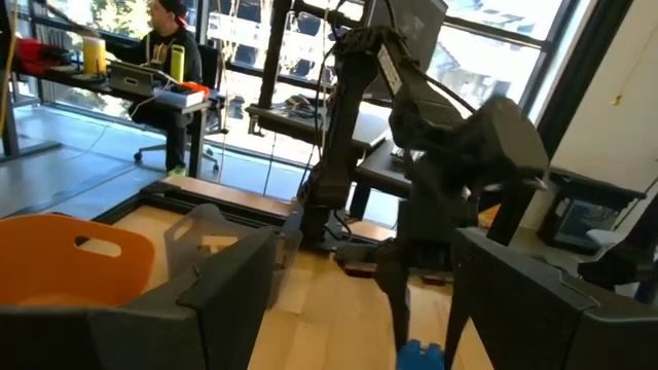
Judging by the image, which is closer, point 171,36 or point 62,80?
point 62,80

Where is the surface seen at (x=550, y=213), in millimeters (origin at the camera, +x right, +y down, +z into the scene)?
(2321, 267, 3505)

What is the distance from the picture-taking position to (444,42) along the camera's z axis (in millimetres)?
3342

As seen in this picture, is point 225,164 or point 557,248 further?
point 557,248

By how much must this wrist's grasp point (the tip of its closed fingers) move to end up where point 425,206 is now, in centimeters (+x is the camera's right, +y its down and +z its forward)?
(8.0, -0.2, 21.4)

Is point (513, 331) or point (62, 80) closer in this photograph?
point (513, 331)

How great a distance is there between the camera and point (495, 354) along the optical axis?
8.1cm

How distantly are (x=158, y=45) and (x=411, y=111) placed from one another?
2.477 m

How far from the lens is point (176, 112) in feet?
6.320

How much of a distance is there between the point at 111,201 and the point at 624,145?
4.218 meters

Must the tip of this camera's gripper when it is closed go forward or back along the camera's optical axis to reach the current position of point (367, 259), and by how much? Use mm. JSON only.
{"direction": "forward", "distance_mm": 218}

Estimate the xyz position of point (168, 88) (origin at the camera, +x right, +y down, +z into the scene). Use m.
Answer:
(-0.965, -0.584, 1.944)

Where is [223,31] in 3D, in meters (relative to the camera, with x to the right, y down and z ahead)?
(-1.081, -1.563, 3.291)

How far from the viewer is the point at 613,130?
2.911 meters

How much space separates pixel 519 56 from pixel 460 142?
3.697 meters

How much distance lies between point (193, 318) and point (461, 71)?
3.830 metres

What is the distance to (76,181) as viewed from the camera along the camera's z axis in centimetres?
241.4

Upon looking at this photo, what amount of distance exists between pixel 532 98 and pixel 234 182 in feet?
10.051

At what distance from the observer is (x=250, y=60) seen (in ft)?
11.029

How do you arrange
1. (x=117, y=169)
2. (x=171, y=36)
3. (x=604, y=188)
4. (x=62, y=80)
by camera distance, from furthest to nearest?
(x=604, y=188), (x=117, y=169), (x=171, y=36), (x=62, y=80)

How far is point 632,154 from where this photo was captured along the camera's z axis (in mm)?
2942

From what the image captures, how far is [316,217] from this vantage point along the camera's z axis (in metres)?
0.681

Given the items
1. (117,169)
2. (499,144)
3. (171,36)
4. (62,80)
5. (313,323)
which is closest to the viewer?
(499,144)

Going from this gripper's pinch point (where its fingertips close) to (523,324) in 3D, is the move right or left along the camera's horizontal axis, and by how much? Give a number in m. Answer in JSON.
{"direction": "right", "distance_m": 0.031}

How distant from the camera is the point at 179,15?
2.323m

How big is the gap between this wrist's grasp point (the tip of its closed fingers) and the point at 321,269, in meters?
0.565

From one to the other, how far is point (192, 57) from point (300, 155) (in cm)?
133.0
